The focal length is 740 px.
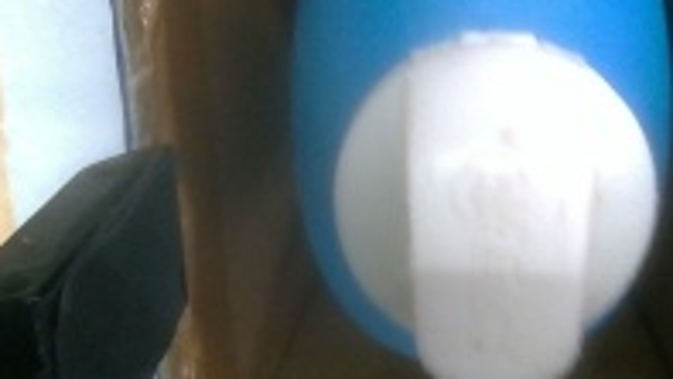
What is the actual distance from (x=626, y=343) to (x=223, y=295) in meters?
0.085

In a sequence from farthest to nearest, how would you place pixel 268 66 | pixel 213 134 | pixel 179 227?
1. pixel 268 66
2. pixel 213 134
3. pixel 179 227

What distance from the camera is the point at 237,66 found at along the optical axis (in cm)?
14.5

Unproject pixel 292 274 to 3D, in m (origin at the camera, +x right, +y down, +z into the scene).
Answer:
(-0.010, 0.020, 0.177)

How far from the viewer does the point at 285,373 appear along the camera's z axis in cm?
16.3

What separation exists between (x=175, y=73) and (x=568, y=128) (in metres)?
0.065

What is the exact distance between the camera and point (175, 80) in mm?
116

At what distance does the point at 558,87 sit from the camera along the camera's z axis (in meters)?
0.075

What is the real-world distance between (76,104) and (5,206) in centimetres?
7.1

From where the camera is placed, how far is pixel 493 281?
0.264 ft

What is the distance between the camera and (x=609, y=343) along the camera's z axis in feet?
0.508

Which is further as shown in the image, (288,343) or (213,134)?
(288,343)

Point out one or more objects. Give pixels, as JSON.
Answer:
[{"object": "blue bottle", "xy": [483, 100]}]

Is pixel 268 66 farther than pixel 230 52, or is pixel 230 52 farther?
pixel 268 66

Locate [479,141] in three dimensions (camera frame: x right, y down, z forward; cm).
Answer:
(1.5, -0.5, 7.6)

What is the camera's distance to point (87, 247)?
0.074m

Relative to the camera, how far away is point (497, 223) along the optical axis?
0.078m

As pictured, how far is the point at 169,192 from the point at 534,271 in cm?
4.5
